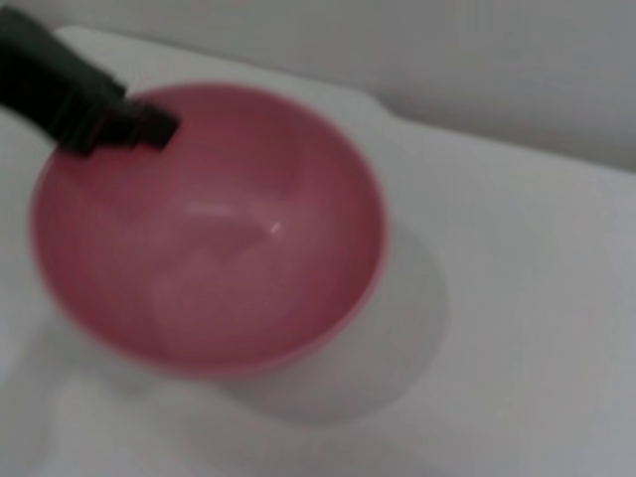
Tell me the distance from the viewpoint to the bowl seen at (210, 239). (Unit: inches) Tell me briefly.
In this image, the depth of the bowl seen at (210, 239) is roughly 14.1 in.

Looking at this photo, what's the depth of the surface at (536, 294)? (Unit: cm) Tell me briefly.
From the viewpoint of this photo, the surface at (536, 294) is 33.6 cm away.

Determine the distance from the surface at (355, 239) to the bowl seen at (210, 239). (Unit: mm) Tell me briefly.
The surface at (355, 239) and the bowl seen at (210, 239) sit about 91 mm from each other.

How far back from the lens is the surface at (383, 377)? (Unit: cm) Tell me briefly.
Relative to the camera, the surface at (383, 377) sits at a depth of 31.1 cm.

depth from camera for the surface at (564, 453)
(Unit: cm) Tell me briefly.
The distance between the lens and the surface at (564, 453) is 27.5 cm.

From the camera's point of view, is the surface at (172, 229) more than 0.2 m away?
yes

